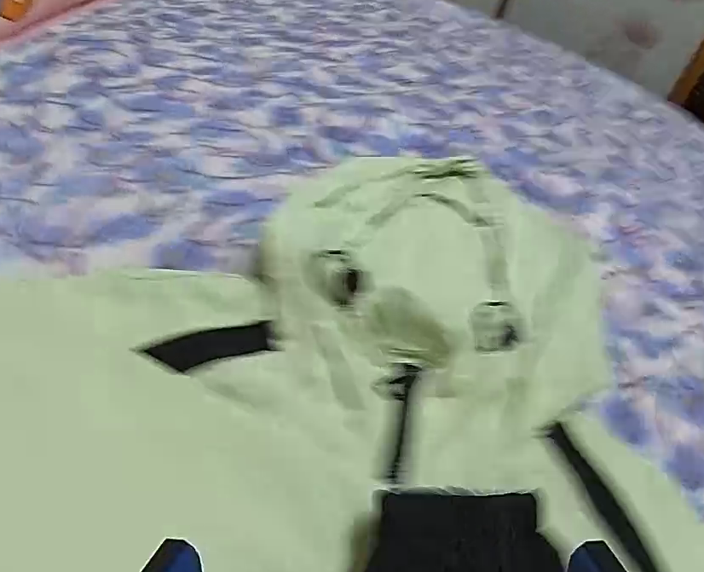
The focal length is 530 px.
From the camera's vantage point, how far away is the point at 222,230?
38.7cm

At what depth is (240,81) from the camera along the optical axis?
1.966ft

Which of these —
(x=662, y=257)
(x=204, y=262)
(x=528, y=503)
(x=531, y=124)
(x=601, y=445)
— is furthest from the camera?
(x=531, y=124)

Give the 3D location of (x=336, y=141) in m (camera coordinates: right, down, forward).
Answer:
(-0.017, -0.149, 0.523)

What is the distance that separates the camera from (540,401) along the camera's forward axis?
30.2 centimetres

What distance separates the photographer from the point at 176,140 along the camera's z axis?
0.476 metres

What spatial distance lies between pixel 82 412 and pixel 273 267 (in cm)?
14.4

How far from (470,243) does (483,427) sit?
0.567 ft

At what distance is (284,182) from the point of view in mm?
448

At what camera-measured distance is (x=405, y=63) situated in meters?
0.774

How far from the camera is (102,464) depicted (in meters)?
0.239

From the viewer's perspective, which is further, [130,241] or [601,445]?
[130,241]

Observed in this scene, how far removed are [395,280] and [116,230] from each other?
0.696 feet

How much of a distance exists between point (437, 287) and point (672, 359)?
0.231m

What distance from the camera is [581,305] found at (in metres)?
0.363

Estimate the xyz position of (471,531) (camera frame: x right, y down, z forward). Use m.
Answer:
(0.063, 0.126, 0.245)

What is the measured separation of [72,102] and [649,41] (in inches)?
73.17

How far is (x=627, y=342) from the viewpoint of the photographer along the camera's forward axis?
0.393m

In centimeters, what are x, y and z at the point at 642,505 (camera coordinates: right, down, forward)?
(19.2, 13.6, 28.3)

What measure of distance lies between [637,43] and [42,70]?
185.3cm

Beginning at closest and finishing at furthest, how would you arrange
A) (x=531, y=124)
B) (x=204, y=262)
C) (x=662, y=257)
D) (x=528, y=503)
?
(x=528, y=503) < (x=204, y=262) < (x=662, y=257) < (x=531, y=124)

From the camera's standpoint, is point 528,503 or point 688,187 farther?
point 688,187

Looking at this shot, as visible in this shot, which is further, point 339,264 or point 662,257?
point 662,257
